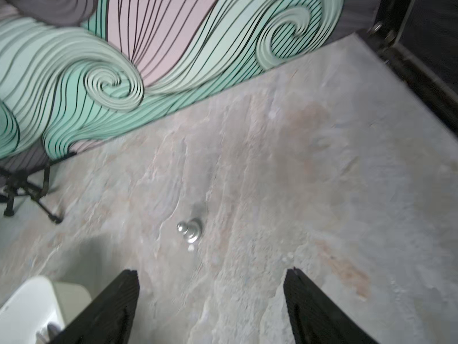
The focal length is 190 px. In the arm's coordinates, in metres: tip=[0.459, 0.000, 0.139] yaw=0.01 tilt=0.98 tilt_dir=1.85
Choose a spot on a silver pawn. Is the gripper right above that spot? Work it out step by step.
Silver pawn: pixel (189, 230)
Spot straight below the gripper: (256, 276)
Error right in the image: about -0.078 m
Error up in the image: about 0.048 m
Image right, in the arm's axes = (cos(yaw), sin(yaw)) = (cos(0.01), sin(0.01)) = (1.000, 0.010)
Image up, in the arm's axes = (-sin(yaw), cos(yaw)) = (-0.010, 1.000)
Move = error right * image right + error up * image up = -0.078 * (1.000, 0.010) + 0.048 * (-0.010, 1.000) = (-0.078, 0.047) m
Target = tip + move = (0.459, 0.000) + (-0.078, 0.047) = (0.381, 0.047) m
Length of the move = sqrt((-0.078)^2 + 0.047^2) = 0.091 m
Lined up (within 0.02 m)? 0.091 >= 0.02, so no
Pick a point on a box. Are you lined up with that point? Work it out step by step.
Box: pixel (26, 306)
Spot straight below the gripper: (256, 276)
Error right in the image: about -0.326 m
Error up in the image: about -0.042 m
Image right, in the arm's axes = (cos(yaw), sin(yaw)) = (cos(0.01), sin(0.01)) = (1.000, 0.010)
Image up, in the arm's axes = (-sin(yaw), cos(yaw)) = (-0.010, 1.000)
Move = error right * image right + error up * image up = -0.326 * (1.000, 0.010) + (-0.042) * (-0.010, 1.000) = (-0.326, -0.045) m
Target = tip + move = (0.459, 0.000) + (-0.326, -0.045) = (0.133, -0.045) m
Length of the move = sqrt((-0.326)^2 + (-0.045)^2) = 0.329 m
Lined up (within 0.02 m)? 0.329 >= 0.02, so no
